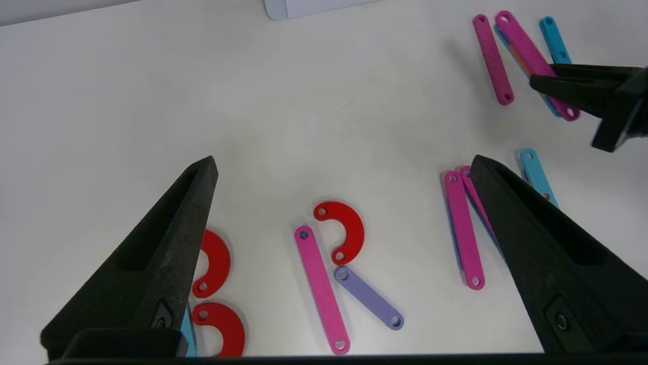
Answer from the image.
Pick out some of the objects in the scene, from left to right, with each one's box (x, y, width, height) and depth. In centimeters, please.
- blue plastic strip: [180, 307, 17, 50]; 30.8 cm
- red curved plastic piece: [192, 302, 53, 55]; 31.8 cm
- red curved plastic piece: [192, 230, 38, 69]; 32.9 cm
- red curved plastic piece: [313, 201, 51, 65]; 34.8 cm
- purple plastic strip: [335, 267, 69, 63]; 33.8 cm
- blue plastic strip: [520, 149, 39, 59]; 38.2 cm
- blue plastic strip: [539, 16, 33, 48]; 43.5 cm

